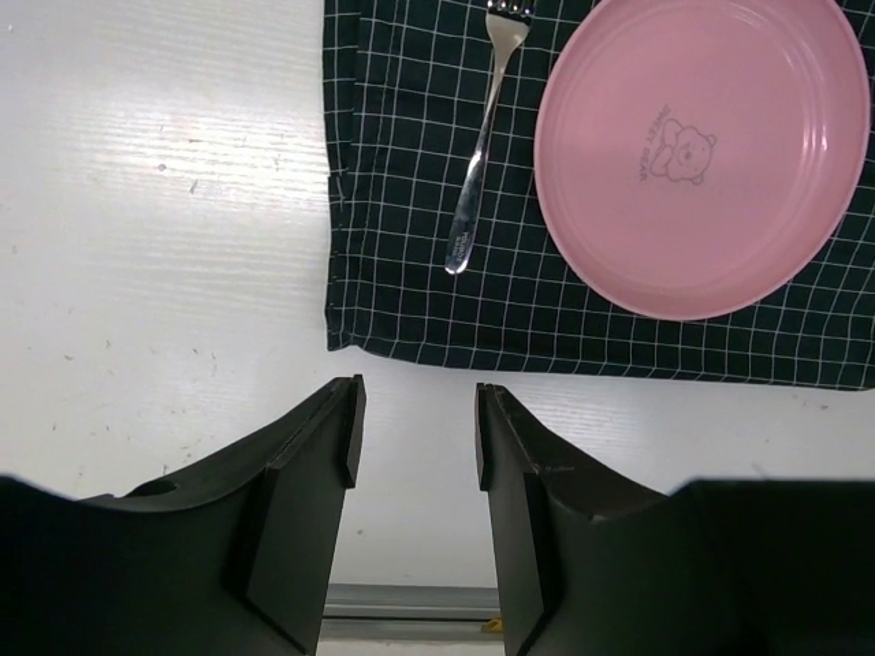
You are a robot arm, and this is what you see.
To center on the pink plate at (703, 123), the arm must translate right.
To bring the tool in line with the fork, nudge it right.
